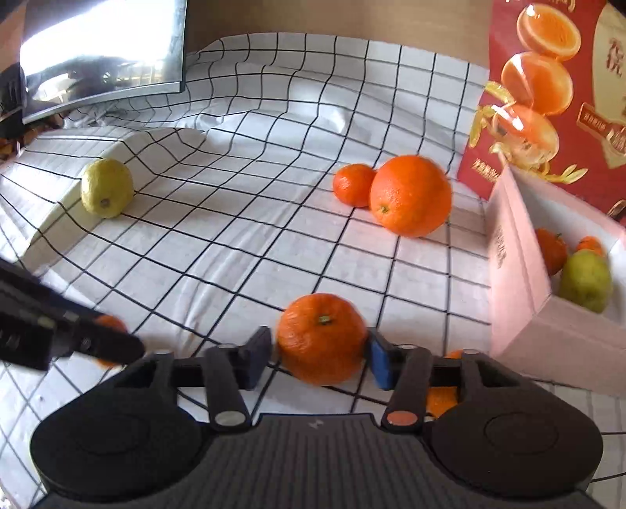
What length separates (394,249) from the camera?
240mm

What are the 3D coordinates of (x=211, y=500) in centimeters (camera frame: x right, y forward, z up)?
(-1.7, 3.3, -3.8)

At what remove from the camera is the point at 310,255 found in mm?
229

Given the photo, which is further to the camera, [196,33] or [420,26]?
[196,33]

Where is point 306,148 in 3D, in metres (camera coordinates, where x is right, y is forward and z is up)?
(-0.014, 0.358, 0.149)

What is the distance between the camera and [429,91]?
334 millimetres

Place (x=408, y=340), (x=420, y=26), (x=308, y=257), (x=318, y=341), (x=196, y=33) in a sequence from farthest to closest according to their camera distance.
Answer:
(x=196, y=33) → (x=420, y=26) → (x=308, y=257) → (x=408, y=340) → (x=318, y=341)

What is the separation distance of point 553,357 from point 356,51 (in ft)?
1.405

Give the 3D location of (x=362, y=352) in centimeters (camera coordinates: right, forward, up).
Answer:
(2.0, 12.4, -3.9)

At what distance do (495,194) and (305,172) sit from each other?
21.8 centimetres

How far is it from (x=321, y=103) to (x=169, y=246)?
261 millimetres

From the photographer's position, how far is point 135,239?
231 mm

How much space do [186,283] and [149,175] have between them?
7.99 inches

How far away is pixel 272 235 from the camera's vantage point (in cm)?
24.4

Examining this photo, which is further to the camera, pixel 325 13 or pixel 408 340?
pixel 325 13

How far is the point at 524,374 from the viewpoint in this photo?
156mm

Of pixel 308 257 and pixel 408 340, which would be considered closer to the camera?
pixel 408 340

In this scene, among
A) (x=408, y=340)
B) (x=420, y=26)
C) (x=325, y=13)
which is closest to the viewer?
(x=408, y=340)

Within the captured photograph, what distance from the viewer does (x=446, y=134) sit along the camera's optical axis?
35.1 centimetres

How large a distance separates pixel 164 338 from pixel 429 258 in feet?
0.695

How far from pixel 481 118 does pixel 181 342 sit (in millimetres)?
386

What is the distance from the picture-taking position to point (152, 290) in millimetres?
191

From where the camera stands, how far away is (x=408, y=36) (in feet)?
0.970
